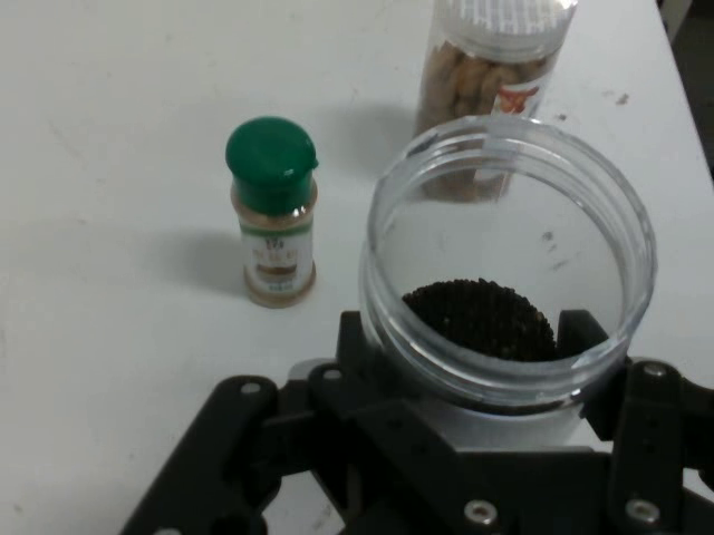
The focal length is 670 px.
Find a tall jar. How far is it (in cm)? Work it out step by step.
Pixel: (492, 52)
Opposite edges: (424, 66), (552, 66)
Apparent size = 552 - 424 = 128 px
Physical size ≈ 6.4 cm
Depth = focal length * physical size / apparent size = 670 * 6.4 / 128 = 33.5 cm
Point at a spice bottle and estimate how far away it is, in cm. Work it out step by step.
Pixel: (271, 158)
Opposite edges: (239, 216), (314, 207)
Apparent size = sqrt((314 - 239)^2 + (216 - 207)^2) = 76 px
Physical size ≈ 3.3 cm
Depth = focal length * physical size / apparent size = 670 * 3.3 / 76 = 29.1 cm
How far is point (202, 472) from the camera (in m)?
0.112
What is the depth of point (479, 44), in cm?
30.5
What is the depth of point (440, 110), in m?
0.348
